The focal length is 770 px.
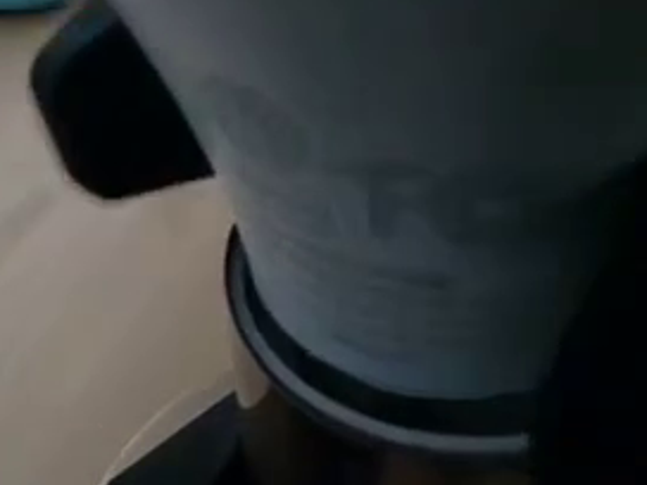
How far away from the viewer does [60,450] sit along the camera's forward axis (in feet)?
0.514

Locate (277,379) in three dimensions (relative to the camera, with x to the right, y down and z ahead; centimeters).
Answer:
(-0.4, 1.3, 7.3)

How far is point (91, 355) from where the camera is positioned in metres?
0.177

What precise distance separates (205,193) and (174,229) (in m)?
0.017

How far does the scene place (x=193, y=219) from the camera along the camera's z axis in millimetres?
215

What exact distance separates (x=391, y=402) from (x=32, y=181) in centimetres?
19.1

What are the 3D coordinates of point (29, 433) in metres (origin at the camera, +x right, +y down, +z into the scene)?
(-0.062, 0.040, 0.160)

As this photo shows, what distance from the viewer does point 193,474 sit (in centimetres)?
7.6

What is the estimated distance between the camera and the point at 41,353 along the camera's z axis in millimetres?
178

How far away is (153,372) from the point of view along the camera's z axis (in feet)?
0.566

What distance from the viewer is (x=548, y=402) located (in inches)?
2.53

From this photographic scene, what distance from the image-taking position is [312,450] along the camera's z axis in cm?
7.3

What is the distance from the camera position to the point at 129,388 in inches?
6.65

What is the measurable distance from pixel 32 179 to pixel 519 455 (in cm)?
19.9

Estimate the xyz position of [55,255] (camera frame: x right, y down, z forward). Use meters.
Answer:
(-0.071, 0.004, 0.205)
